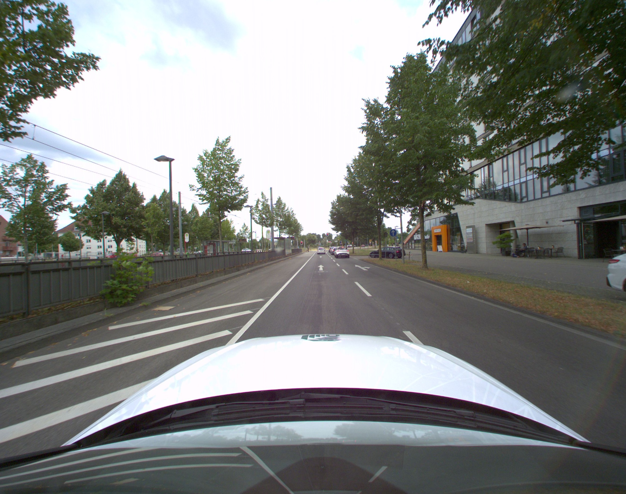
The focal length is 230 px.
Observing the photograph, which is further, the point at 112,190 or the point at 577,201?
the point at 112,190

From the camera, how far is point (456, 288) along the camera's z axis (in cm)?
789

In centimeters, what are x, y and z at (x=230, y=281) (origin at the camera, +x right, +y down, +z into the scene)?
(-411, 167, 1102)

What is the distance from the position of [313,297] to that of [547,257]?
21.5 metres

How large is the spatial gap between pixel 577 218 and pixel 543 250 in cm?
364

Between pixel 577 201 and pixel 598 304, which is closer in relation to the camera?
pixel 598 304

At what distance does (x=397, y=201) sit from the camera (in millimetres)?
15877

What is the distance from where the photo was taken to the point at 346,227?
1709 inches

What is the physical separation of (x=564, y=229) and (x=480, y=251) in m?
9.90

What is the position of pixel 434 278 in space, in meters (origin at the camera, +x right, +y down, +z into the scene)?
(4.91, 1.35, 9.78)

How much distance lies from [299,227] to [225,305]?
124 ft

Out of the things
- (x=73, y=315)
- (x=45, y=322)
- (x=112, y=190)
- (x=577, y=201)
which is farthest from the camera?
(x=112, y=190)

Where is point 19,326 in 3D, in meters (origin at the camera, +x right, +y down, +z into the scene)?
(-5.00, 1.34, 3.93)

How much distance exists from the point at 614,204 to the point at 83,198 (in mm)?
54607

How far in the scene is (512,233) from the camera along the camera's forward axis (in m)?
22.3

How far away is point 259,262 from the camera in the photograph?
1959 cm

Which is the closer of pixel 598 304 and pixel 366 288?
pixel 598 304

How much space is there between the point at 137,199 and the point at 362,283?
1474 inches

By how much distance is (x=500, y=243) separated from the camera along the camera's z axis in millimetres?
23398

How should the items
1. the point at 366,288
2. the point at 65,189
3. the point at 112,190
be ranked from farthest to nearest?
the point at 112,190, the point at 65,189, the point at 366,288

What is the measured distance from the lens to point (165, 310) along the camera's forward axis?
234 inches

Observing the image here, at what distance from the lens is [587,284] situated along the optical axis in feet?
28.1

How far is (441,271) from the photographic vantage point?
12.2 m
